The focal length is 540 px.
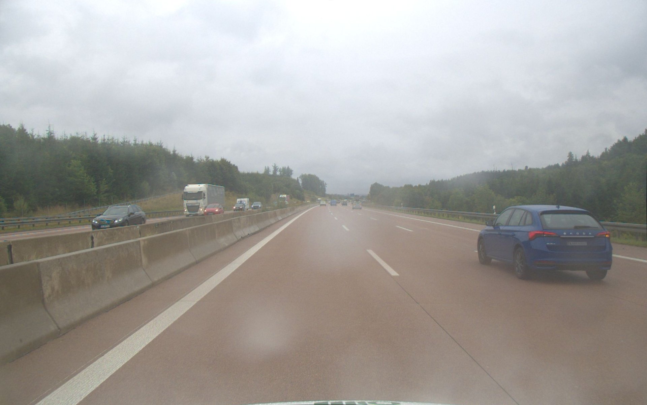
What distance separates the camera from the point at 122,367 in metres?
4.98

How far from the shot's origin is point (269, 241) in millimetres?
20126

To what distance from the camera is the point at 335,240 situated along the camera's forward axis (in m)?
21.0

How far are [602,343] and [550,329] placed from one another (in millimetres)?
715

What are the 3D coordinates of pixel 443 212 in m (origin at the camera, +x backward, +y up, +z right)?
(-54.59, -1.31, 11.52)

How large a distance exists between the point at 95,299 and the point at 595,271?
775 centimetres

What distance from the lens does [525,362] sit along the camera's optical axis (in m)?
5.22

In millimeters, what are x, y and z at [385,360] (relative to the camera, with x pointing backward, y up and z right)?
(-5286, -1490, 550)

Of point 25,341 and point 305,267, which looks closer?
point 25,341

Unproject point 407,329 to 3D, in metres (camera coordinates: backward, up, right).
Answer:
(-6.52, -1.49, 0.94)

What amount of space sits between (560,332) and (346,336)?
2607mm

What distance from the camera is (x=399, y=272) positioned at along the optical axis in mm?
11726

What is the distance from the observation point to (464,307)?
25.5 feet

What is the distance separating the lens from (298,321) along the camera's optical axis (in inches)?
268

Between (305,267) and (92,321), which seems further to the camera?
(305,267)

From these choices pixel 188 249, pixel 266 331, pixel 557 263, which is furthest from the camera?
pixel 188 249

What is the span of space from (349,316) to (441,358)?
2.10 metres

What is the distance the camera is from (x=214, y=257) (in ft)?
47.5

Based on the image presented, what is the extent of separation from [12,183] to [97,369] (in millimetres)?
72516

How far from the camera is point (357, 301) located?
834cm

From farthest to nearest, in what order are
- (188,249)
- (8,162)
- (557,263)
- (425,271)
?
(8,162) > (188,249) > (425,271) > (557,263)

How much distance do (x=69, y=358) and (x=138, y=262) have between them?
13.3ft

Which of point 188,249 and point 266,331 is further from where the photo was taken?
point 188,249
